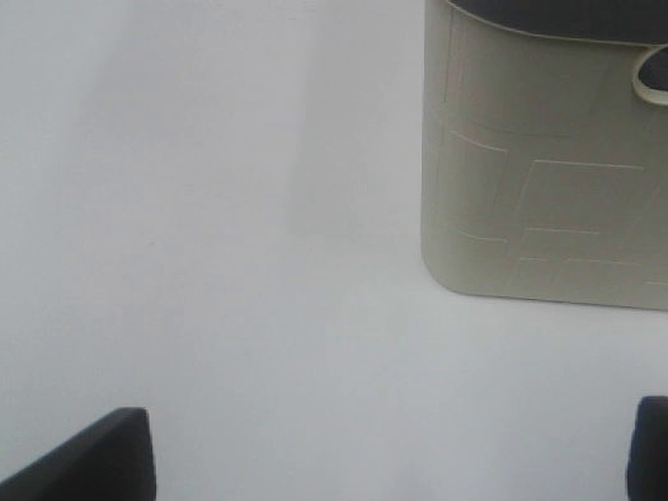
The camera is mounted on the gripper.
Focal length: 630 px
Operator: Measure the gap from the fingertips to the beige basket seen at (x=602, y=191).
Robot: around 19.9cm
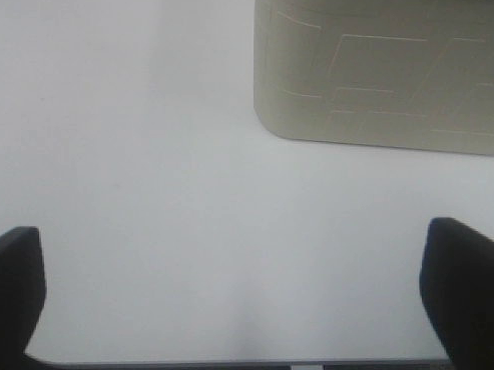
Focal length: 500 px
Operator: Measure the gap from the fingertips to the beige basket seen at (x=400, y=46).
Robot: around 19.3cm
